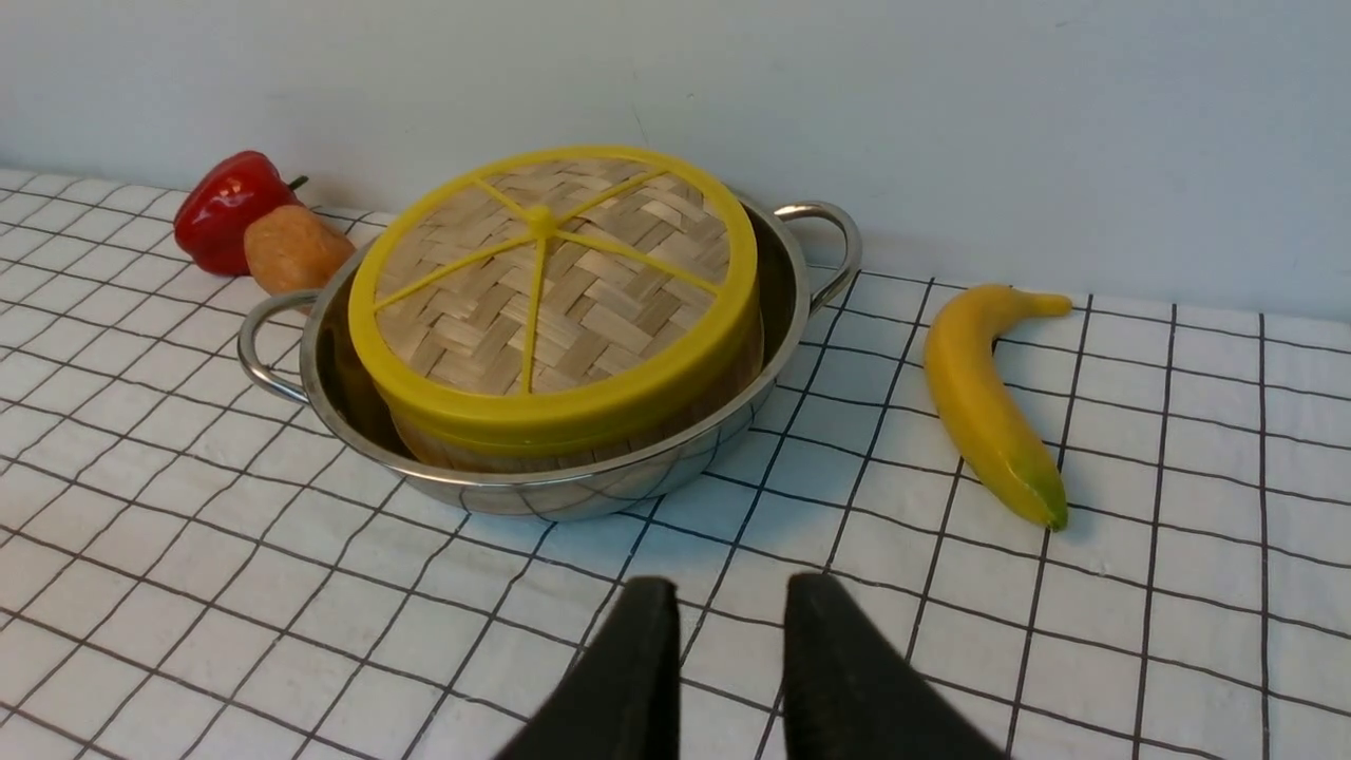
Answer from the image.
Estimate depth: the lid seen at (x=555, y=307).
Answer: The lid seen at (x=555, y=307) sits about 479mm away.
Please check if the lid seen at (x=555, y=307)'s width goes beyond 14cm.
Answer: yes
